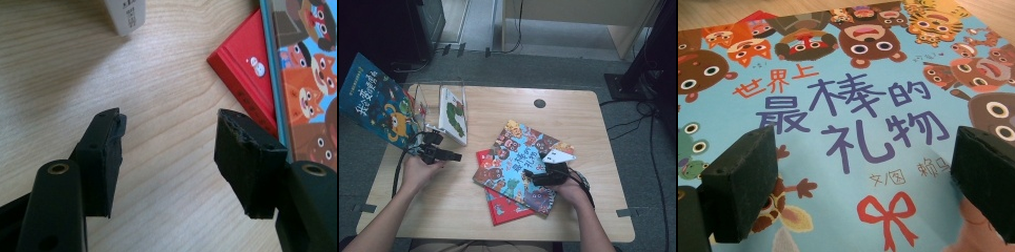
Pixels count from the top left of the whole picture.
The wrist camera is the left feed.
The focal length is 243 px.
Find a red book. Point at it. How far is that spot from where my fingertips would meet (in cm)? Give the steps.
Where the fingertips would meet: pixel (166, 129), depth ~ 11.2 cm
Red book: pixel (243, 69), depth ~ 14.8 cm
Forward = object depth - fingertip depth = 14.8 - 11.2 = 3.6 cm
Right of the fingertips ~ 5.1 cm
Down from the fingertips ~ -3.6 cm
Total distance = sqrt(forward**2 + right**2 + down**2) = sqrt(3.6**2 + 5.1**2 + (-3.6)**2) = 7.2 cm
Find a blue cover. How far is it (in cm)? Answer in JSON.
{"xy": [333, 75], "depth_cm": 16.9}
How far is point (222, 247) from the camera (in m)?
0.134
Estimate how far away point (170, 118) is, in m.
0.134
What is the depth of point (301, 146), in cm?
14.3
